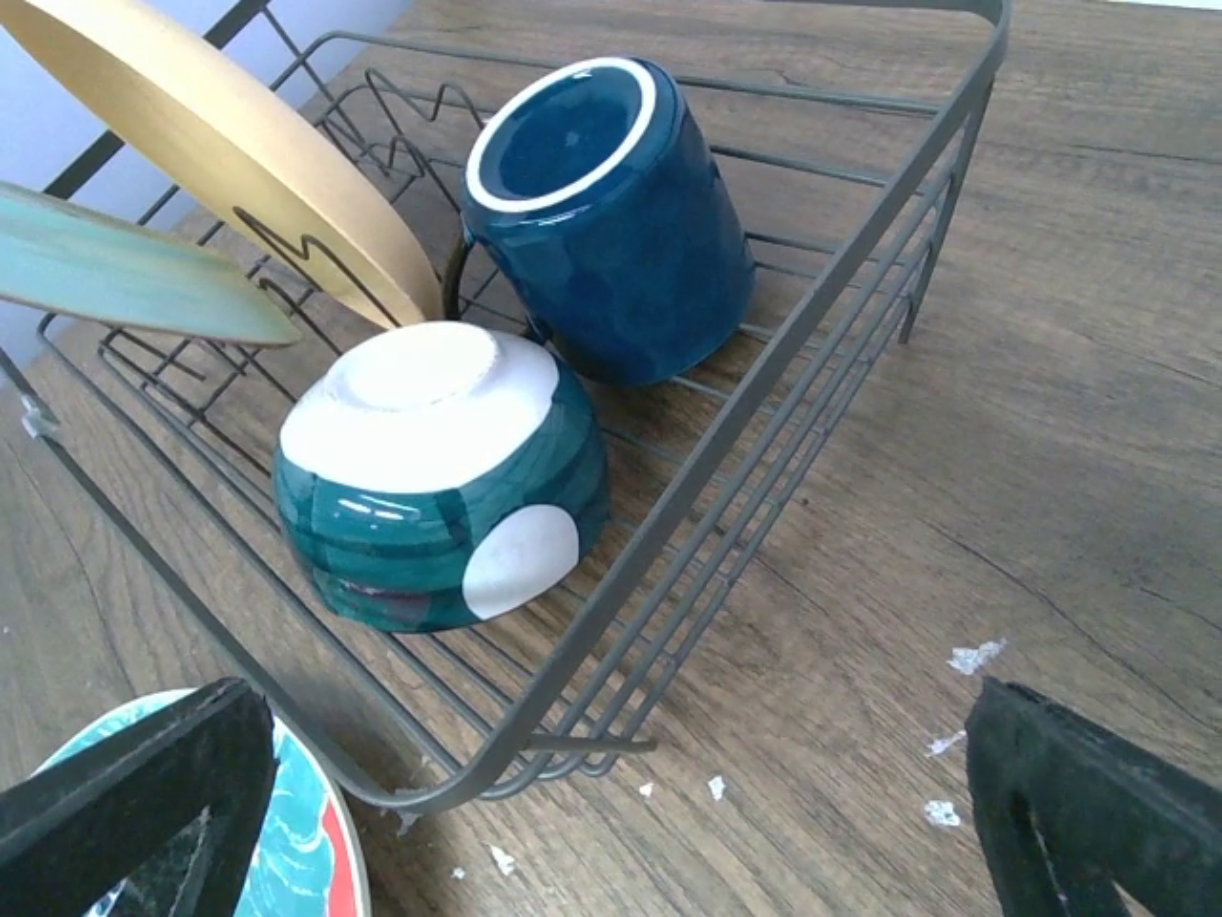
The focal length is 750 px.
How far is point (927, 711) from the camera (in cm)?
21.7
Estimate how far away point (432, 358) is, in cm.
23.6
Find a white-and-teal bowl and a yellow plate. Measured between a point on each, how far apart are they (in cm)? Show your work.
White-and-teal bowl: pixel (443, 459), depth: about 20.8 cm
Yellow plate: pixel (205, 123), depth: about 22.8 cm
Offset across the image: about 13.0 cm
Depth offset = 22.8 - 20.8 = 2.0 cm
Distance = sqrt(offset across the image^2 + depth offset^2) = sqrt(13.0^2 + 2.0^2) = 13.2 cm
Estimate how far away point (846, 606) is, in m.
0.241
